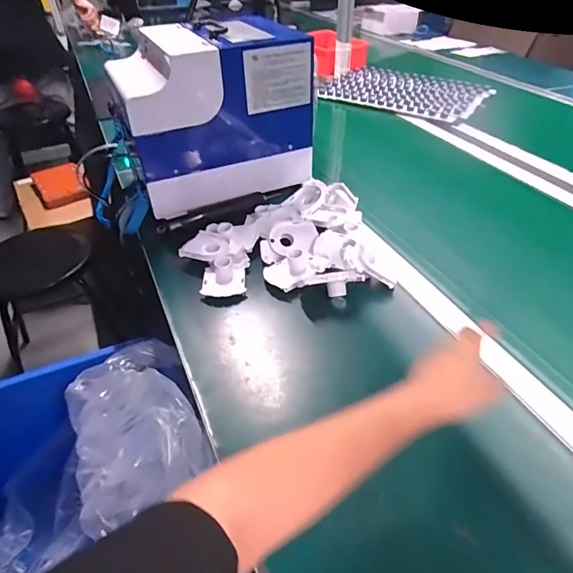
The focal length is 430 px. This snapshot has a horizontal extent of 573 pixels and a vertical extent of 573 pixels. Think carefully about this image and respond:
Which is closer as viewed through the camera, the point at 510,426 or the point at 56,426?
the point at 510,426

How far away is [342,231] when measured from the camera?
2.411 feet

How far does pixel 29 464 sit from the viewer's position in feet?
2.67

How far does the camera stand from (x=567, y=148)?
3.739ft

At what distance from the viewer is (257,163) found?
2.704 ft

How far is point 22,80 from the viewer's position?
1715 mm

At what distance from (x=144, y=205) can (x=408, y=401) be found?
1.903 feet

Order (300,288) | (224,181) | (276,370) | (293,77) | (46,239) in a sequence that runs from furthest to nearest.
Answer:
(46,239) > (224,181) > (293,77) > (300,288) > (276,370)

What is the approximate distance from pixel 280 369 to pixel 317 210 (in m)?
0.34

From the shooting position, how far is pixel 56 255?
4.174 ft

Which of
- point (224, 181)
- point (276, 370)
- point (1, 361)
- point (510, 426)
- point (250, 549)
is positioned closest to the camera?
point (250, 549)

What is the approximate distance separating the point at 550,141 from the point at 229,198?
91.5 centimetres

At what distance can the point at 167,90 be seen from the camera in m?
0.65

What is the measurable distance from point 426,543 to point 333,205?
22.06 inches

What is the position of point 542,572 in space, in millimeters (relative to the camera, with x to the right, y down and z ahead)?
(224, 250, 373)

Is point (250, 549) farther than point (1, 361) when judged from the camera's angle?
No

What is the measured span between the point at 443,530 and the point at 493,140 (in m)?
0.92

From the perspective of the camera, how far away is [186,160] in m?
0.90

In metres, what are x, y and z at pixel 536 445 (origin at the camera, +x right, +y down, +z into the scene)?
(0.274, 0.175, 0.467)

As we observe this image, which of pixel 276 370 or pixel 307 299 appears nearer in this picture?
pixel 276 370

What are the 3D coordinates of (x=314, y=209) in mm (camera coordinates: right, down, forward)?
(52, -142, 787)

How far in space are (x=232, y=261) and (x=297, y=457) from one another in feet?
1.32

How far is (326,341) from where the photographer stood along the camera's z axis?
59.9cm
